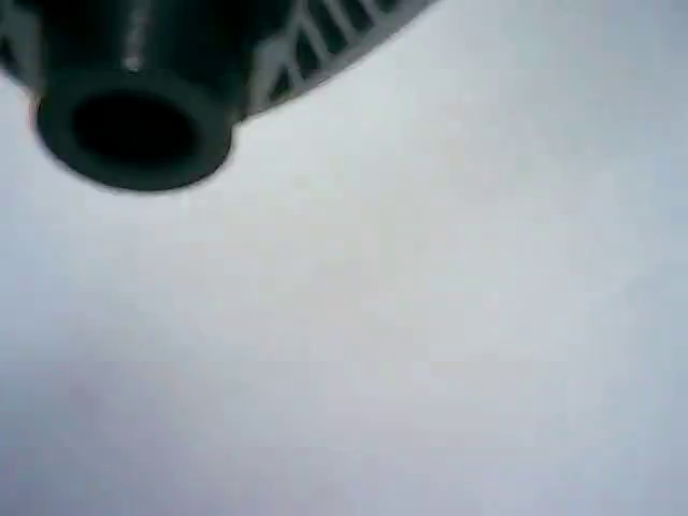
What distance is the spot at pixel <181, 284> from the camera at? A rough figure will do.
Approximately 19 cm
The spot at pixel <139, 312> is how far from the camera? A rough figure will do.
Approximately 20 cm
Camera distance of the spot at pixel <167, 256>? A rough figure will do.
Approximately 19 cm
Work out how far the spot at pixel <151, 271> is from the camera's viewpoint. A rough figure will do.
Approximately 19 cm
distance from camera to the spot at pixel <79, 226>? A rough figure will do.
Approximately 18 cm
Find the distance between the spot at pixel <138, 329> and the camera. A rough figure will do.
Approximately 20 cm
What distance is the spot at pixel <159, 397> from the camera at? A rough figure will do.
Approximately 21 cm
how far the spot at pixel <138, 329> from the spot at pixel <159, 397>
A rough figure will do.
Approximately 3 cm
